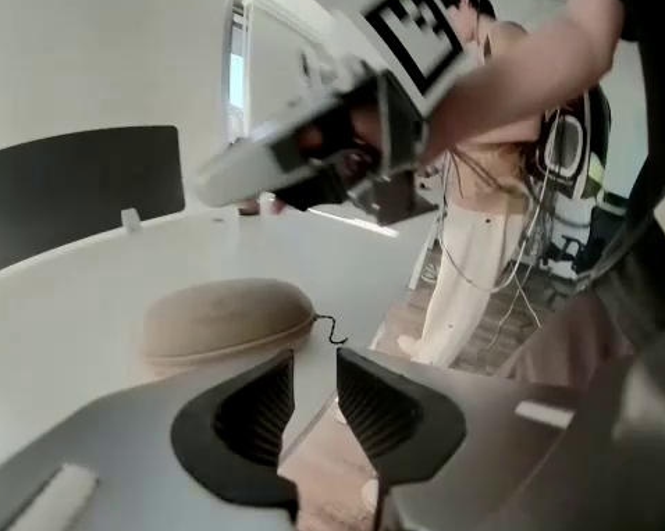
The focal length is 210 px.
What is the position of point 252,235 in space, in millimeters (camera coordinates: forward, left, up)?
(449, 180, 67)

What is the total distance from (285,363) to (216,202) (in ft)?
0.336

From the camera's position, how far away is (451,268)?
65.1cm

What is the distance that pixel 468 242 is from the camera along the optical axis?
595 mm

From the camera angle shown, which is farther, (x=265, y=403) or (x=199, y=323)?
(x=199, y=323)

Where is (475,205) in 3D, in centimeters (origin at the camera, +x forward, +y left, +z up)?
(54.0, -41.8, 17.1)

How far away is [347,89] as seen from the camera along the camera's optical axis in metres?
0.083

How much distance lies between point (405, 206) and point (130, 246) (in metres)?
0.499

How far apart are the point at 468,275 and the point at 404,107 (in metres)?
0.685

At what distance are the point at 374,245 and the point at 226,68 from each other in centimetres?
83.5

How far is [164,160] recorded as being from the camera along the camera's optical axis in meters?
0.390

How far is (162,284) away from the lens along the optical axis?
251 millimetres

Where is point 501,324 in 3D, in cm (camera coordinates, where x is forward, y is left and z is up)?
(154.4, -146.0, -52.4)

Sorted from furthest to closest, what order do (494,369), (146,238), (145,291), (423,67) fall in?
(494,369) → (146,238) → (145,291) → (423,67)

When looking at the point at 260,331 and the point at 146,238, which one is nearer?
the point at 260,331

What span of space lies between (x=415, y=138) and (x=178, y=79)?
802 millimetres

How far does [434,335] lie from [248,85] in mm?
1277

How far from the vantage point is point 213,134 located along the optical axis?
61.1cm

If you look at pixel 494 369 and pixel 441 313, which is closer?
pixel 441 313

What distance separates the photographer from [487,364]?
121.1 cm

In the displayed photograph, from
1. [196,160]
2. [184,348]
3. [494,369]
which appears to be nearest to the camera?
[184,348]

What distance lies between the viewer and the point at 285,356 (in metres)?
0.095

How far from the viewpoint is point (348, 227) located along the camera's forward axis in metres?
0.582
